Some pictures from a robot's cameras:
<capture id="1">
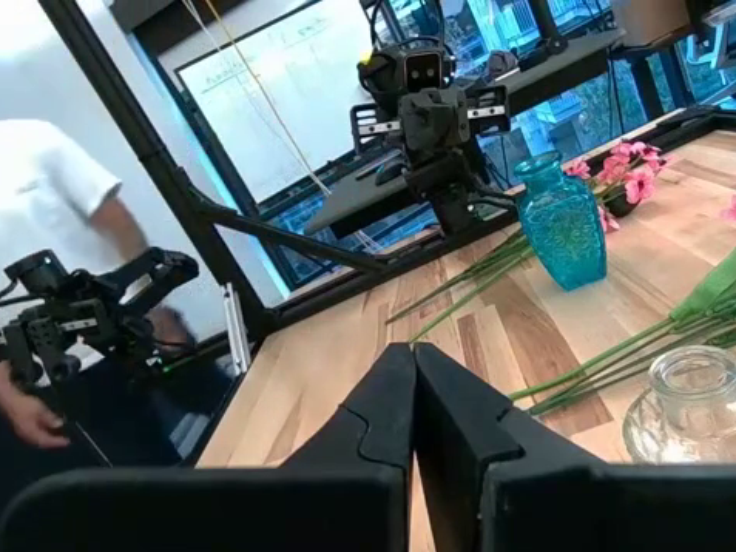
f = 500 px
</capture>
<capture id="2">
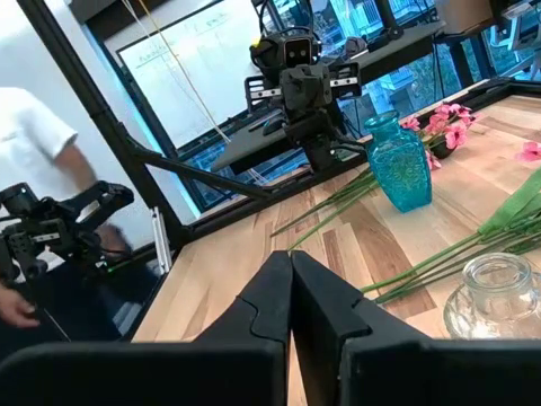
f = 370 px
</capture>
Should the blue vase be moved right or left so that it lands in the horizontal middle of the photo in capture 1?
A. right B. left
B
